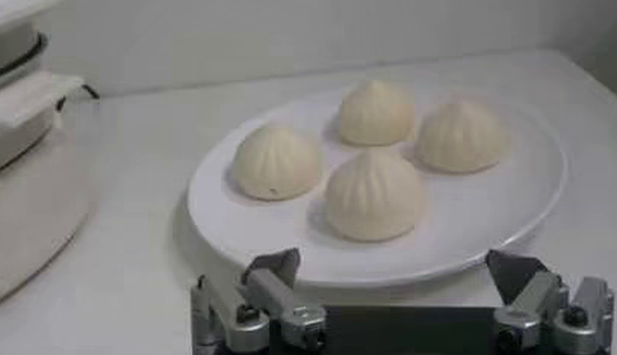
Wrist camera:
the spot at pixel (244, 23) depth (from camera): 67cm
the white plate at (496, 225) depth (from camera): 36cm
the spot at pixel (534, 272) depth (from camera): 18cm
